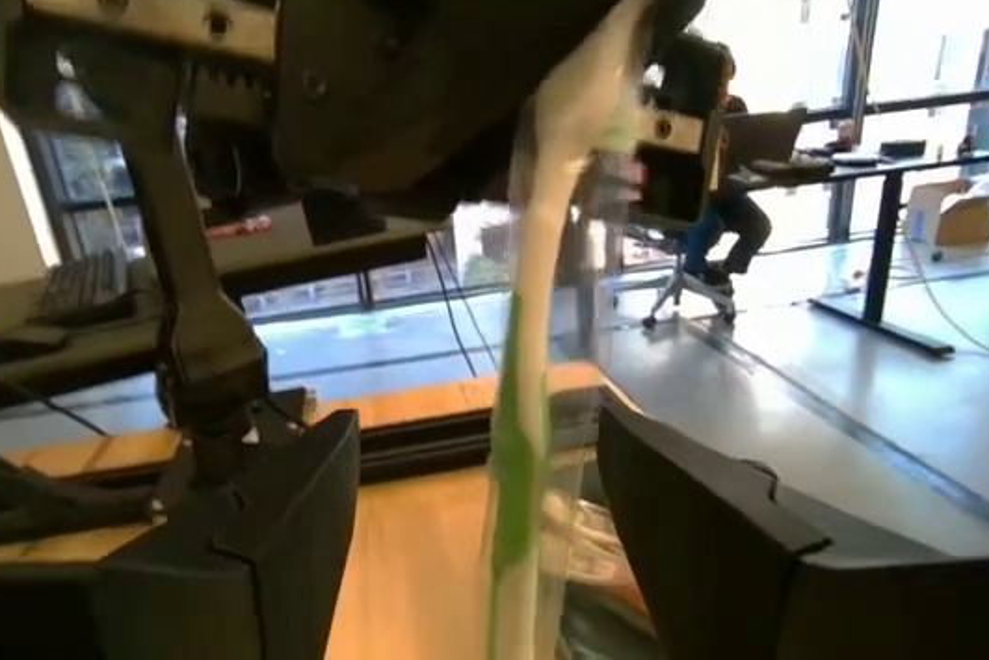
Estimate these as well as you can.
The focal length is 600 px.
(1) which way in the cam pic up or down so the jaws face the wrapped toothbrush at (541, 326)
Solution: Up.
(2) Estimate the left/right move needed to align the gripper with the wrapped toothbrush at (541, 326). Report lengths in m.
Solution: Right: 0.007 metres.
